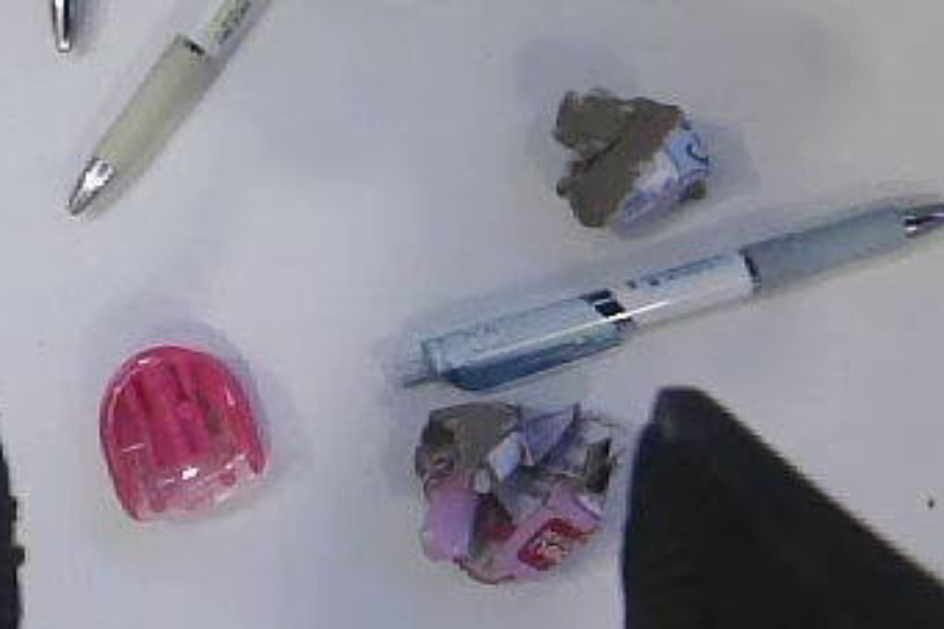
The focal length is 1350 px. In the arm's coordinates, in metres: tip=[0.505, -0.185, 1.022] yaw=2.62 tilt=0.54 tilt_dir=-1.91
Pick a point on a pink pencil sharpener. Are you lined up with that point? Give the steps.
Pink pencil sharpener: pixel (184, 428)
Going straight down, the gripper lands at: (392, 340)
Gap right in the picture ~ -0.051 m
Gap up in the picture ~ -0.021 m
Picture right, in the arm's axes = (cos(yaw), sin(yaw)) = (cos(2.62), sin(2.62)) = (-0.867, 0.498)
Picture up, in the arm's axes = (-sin(yaw), cos(yaw)) = (-0.498, -0.867)
Move = gap right * picture right + gap up * picture up = -0.051 * (-0.867, 0.498) + (-0.021) * (-0.498, -0.867) = (0.055, -0.007) m
Goal = tip + move = (0.505, -0.185) + (0.055, -0.007) = (0.560, -0.192) m
Distance to move = sqrt(0.055**2 + (-0.007)**2) = 0.055 m
Lined up (within 0.02 m)? 0.055 >= 0.02, so no
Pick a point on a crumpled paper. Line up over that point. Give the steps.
Crumpled paper: pixel (519, 486)
Going straight down, the gripper lands at: (392, 340)
Gap right in the picture ~ 0.030 m
Gap up in the picture ~ -0.034 m
Picture right, in the arm's axes = (cos(yaw), sin(yaw)) = (cos(2.62), sin(2.62)) = (-0.867, 0.498)
Picture up, in the arm's axes = (-sin(yaw), cos(yaw)) = (-0.498, -0.867)
Move = gap right * picture right + gap up * picture up = 0.030 * (-0.867, 0.498) + (-0.034) * (-0.498, -0.867) = (-0.009, 0.044) m
Goal = tip + move = (0.505, -0.185) + (-0.009, 0.044) = (0.496, -0.141) m
Distance to move = sqrt((-0.009)**2 + 0.044**2) = 0.045 m
Lined up before moving (within 0.02 m)? 0.045 >= 0.02, so no
